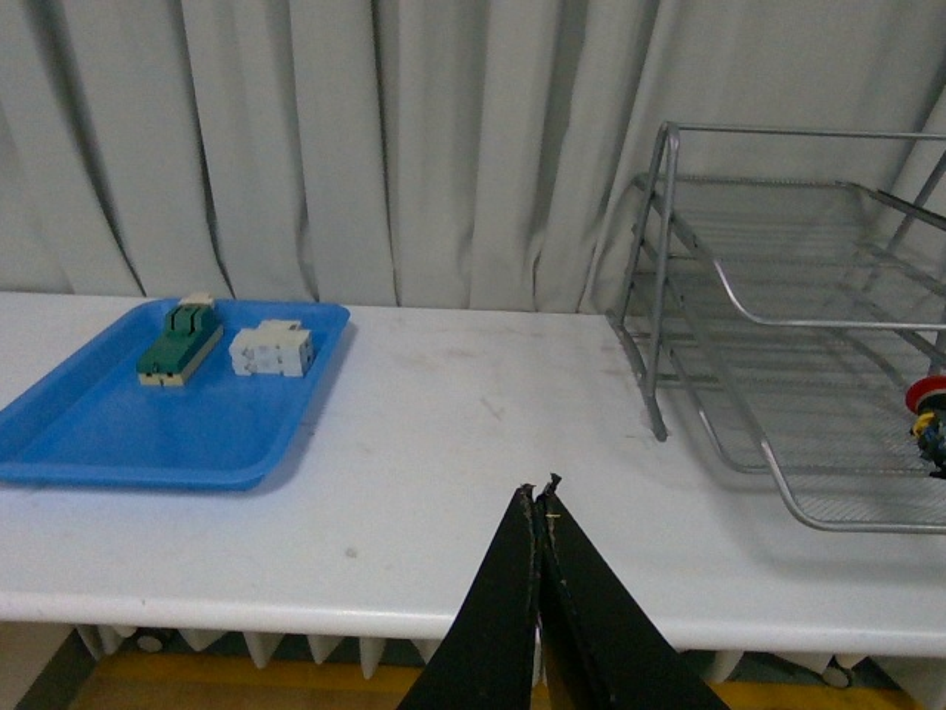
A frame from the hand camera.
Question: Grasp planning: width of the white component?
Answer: 0.085 meters

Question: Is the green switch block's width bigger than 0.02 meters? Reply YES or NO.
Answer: YES

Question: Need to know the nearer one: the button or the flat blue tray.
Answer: the button

